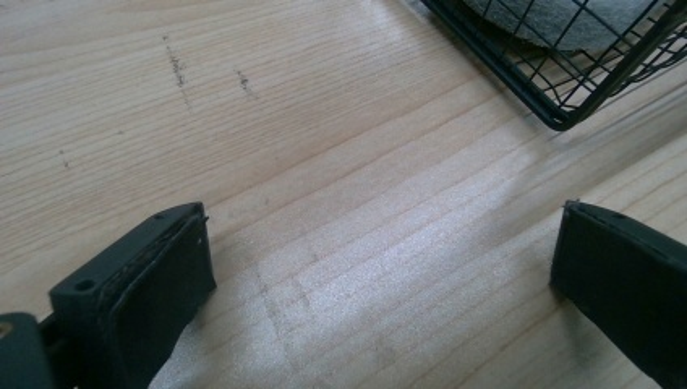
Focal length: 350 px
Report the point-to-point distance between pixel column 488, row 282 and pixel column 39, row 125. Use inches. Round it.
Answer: 6
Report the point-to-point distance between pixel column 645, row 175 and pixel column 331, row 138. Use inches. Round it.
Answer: 4
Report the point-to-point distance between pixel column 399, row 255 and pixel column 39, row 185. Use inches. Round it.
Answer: 4
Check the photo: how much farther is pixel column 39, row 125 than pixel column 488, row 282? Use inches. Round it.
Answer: 1
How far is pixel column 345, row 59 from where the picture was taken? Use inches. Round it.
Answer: 5
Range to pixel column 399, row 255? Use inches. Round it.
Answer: 4
